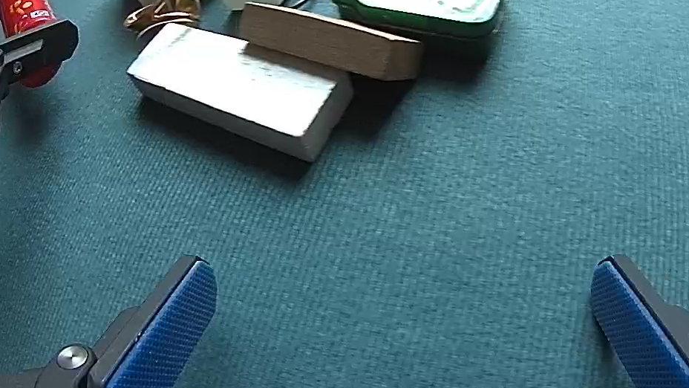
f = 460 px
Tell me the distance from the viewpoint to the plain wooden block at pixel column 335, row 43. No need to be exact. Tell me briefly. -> About 14 cm.
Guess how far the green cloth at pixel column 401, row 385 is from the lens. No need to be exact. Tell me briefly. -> 10 cm or so.
